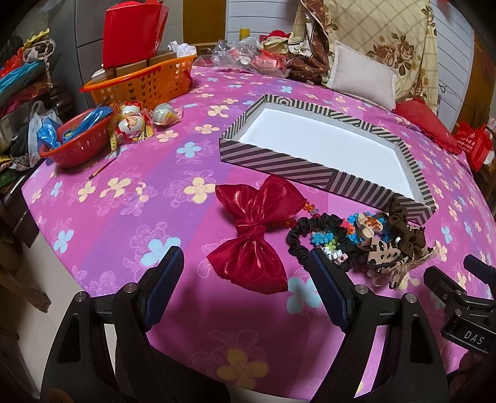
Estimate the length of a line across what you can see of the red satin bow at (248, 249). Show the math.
True size ~ 9.5 cm
Endpoints: (241, 286), (262, 183)
Apparent size = sqrt((262 - 241)**2 + (286 - 183)**2) = 105 px
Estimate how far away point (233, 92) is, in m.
0.484
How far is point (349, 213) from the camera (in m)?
0.210
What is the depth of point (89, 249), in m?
0.158
